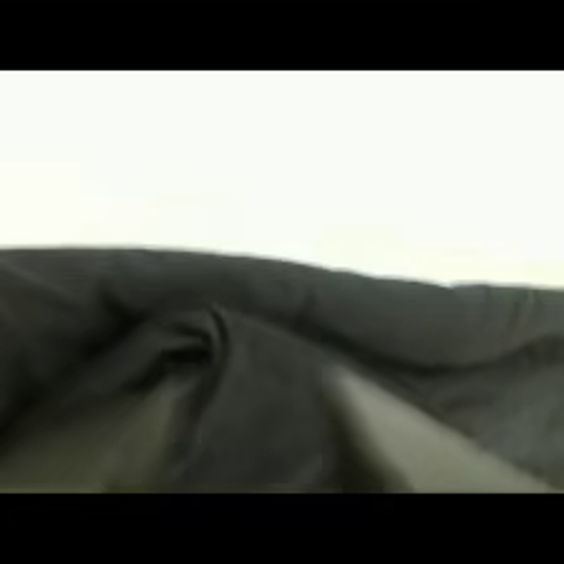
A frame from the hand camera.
### Estimate the camera's range to pixel x=459, y=94. In cm, please. No need to be exact.
26 cm

### Find the distance between pixel x=265, y=185 and the camera. In cm, please. No need to be exact.
22 cm

### Could you estimate how far pixel x=109, y=174 is from the camera in cm? No need to be exact.
19 cm

### distance from camera to pixel x=338, y=172 in cm? No need to be exact.
24 cm

### Please compare pixel x=472, y=192 and pixel x=310, y=232 and say which is nearer to the camera.
Pixel x=310, y=232

### Is pixel x=64, y=202 less than 30 cm out from the lens?
Yes

### What's the 3D distance pixel x=338, y=172 to pixel x=64, y=202 in cm? No need to be exact.
11 cm

